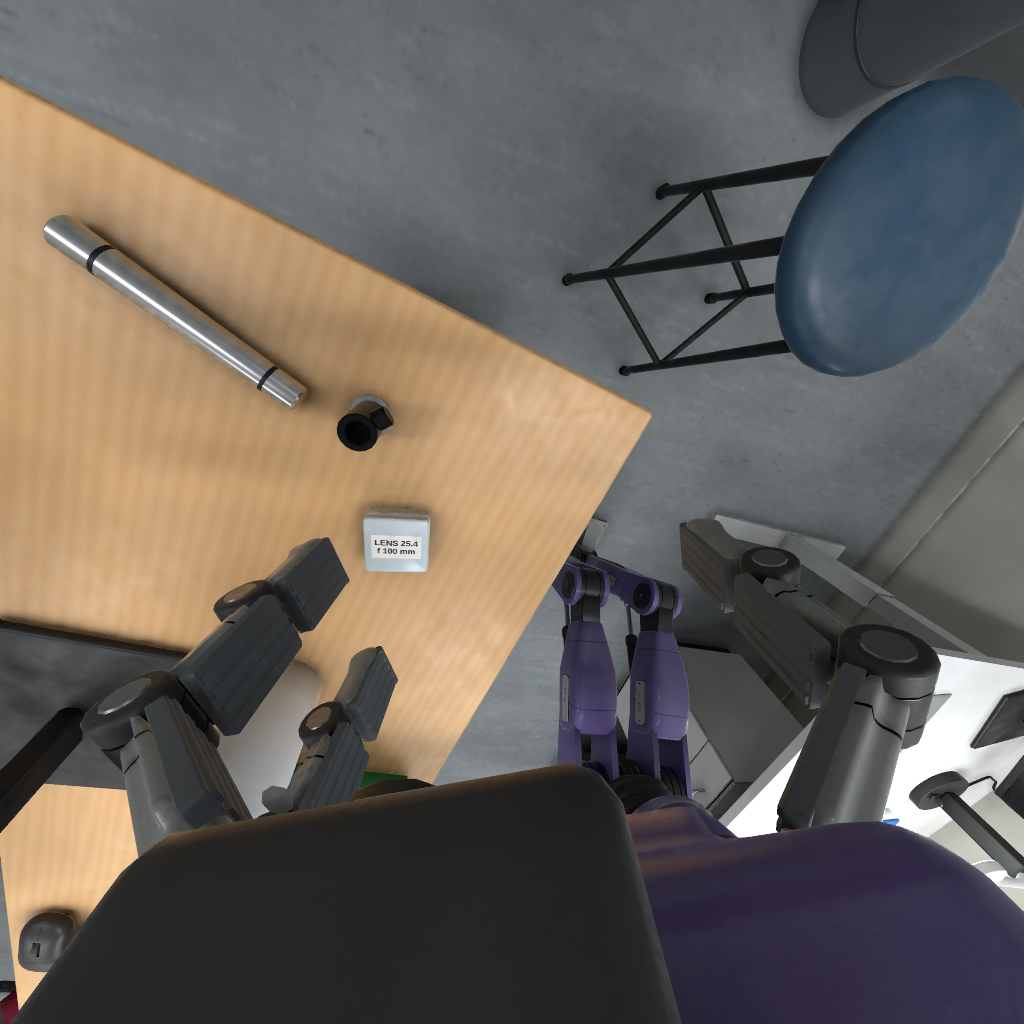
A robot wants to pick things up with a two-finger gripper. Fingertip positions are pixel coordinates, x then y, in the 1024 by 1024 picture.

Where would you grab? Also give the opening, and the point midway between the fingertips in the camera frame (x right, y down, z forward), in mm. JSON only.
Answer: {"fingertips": [[354, 534], [442, 536]], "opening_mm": 73, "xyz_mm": [-98, 20, 329]}

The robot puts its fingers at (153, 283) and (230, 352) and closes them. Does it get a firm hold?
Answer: No

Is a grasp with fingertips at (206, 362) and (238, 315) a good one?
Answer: Yes

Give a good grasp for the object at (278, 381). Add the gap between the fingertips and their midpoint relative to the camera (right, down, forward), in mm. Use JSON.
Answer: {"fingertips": [[185, 349], [216, 297]], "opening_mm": 41, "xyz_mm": [-199, -120, 242]}

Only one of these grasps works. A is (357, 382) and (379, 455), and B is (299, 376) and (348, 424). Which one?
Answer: A

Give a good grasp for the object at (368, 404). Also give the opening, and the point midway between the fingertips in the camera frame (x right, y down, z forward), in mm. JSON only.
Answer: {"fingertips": [[361, 385], [383, 451]], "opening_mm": 47, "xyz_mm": [-99, -65, 268]}

